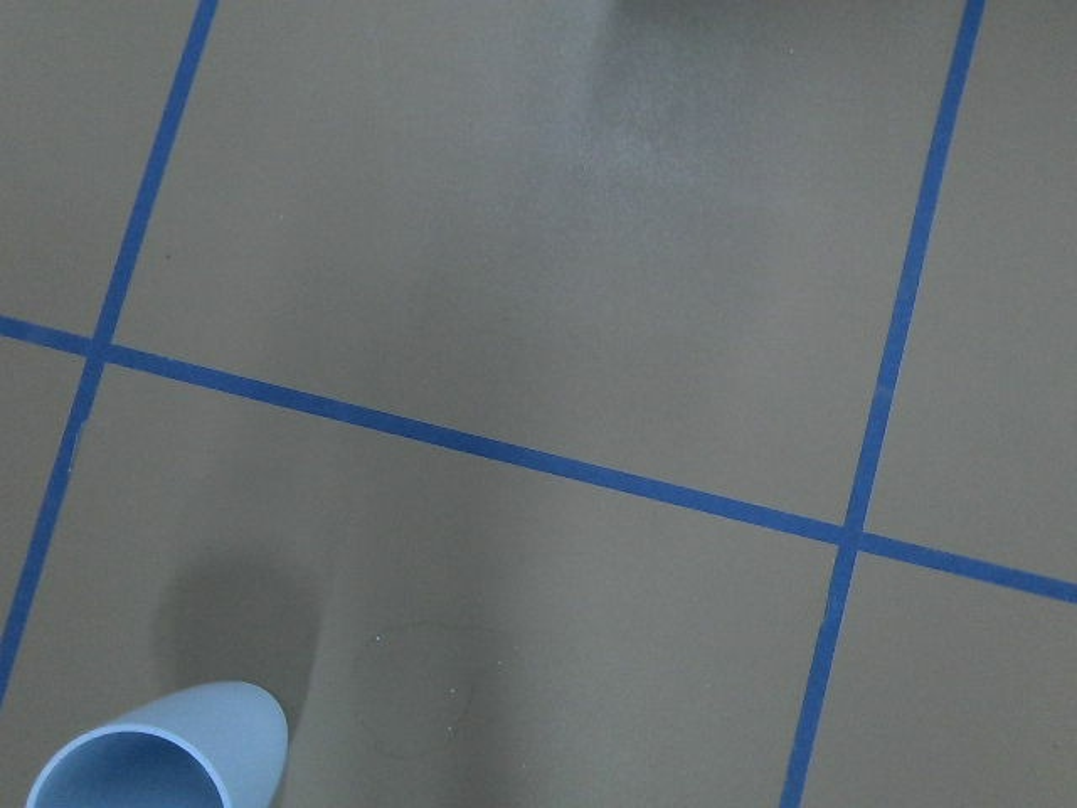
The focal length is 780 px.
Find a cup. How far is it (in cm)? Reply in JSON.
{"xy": [207, 744], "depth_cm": 29.6}
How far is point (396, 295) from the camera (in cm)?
40.1
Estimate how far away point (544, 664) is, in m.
0.391
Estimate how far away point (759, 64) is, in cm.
41.0
